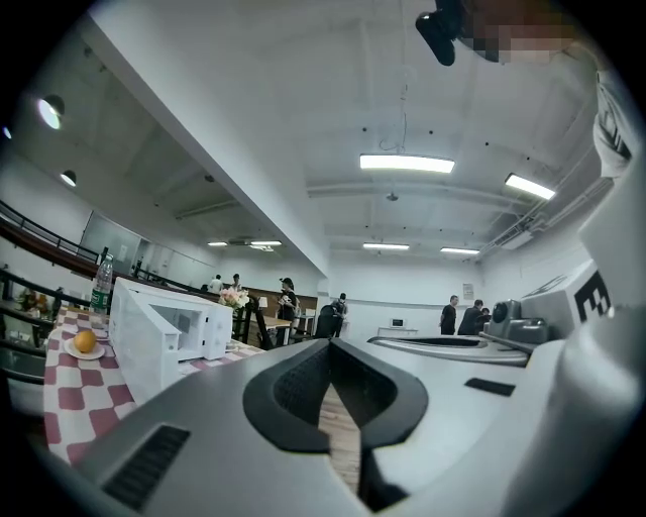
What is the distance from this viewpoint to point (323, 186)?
2.99m

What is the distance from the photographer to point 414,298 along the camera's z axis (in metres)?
4.42

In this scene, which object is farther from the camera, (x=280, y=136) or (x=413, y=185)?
(x=413, y=185)

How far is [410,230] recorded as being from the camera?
4031 mm

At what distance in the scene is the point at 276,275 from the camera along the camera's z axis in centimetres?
517.9

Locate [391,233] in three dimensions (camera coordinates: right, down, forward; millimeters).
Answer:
(1957, -796, 4258)

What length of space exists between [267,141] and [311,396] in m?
2.48

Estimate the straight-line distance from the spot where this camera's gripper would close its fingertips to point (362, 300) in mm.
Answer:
4954

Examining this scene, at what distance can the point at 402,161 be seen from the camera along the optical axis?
1524mm

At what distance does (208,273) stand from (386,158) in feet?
19.76

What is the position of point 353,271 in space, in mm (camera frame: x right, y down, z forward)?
(983, 360, 5122)

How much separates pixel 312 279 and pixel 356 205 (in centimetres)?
290.8

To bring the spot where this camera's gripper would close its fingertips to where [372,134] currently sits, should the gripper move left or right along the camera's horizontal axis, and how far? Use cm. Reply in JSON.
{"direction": "right", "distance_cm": 72.3}

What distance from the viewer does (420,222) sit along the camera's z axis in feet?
11.86

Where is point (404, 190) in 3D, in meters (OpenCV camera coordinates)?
(1.553, -1.380, 2.633)

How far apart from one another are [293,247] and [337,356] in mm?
2976

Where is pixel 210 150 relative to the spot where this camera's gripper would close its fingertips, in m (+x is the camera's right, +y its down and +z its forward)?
(-1.040, -1.045, 0.892)

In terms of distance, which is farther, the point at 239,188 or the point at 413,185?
the point at 413,185

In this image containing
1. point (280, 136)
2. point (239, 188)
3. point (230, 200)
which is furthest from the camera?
point (230, 200)

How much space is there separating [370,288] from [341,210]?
2677 millimetres

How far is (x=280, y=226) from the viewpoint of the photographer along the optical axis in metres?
2.29

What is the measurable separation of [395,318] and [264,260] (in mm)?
4607

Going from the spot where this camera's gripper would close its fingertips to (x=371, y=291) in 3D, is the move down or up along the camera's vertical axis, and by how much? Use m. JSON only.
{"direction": "down", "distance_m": 0.949}

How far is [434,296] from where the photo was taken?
14.049ft

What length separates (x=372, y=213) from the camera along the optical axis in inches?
140.77

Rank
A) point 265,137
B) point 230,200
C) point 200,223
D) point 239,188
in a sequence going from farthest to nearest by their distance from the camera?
1. point 200,223
2. point 230,200
3. point 265,137
4. point 239,188

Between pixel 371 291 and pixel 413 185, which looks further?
pixel 371 291
